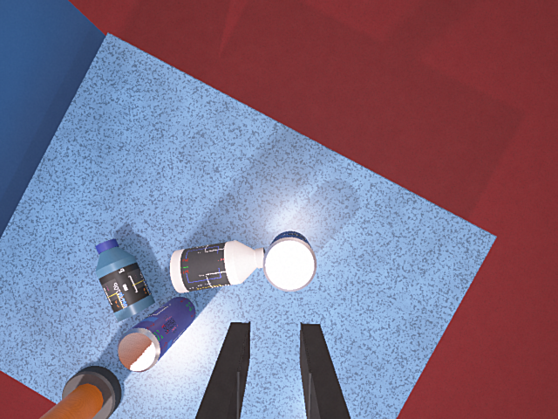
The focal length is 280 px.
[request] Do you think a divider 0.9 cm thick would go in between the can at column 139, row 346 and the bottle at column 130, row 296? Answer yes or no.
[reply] yes
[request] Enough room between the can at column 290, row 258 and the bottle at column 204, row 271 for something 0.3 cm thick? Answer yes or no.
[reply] yes
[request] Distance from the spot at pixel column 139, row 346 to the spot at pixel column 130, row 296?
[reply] approximately 10.6 cm
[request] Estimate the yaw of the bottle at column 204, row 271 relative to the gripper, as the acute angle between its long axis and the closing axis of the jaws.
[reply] approximately 11°
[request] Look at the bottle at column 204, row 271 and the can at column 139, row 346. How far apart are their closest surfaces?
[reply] approximately 1.9 cm
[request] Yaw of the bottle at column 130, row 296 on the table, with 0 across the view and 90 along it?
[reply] approximately 64°
